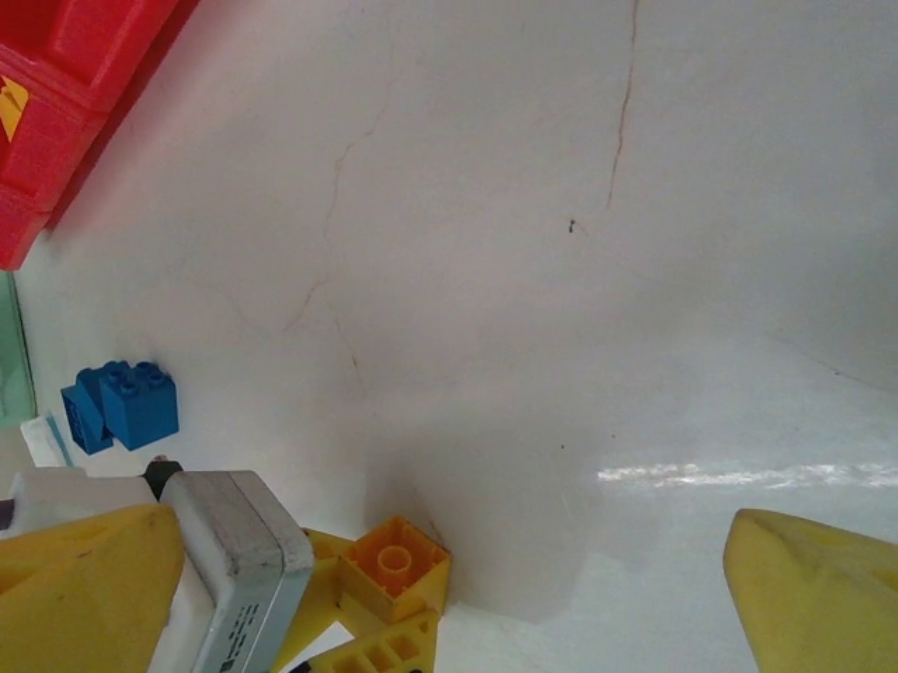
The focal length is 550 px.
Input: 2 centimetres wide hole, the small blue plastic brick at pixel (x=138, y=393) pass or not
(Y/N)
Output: N.
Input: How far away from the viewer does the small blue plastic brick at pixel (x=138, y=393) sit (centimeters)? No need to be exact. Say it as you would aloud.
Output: Thirty-three centimetres.
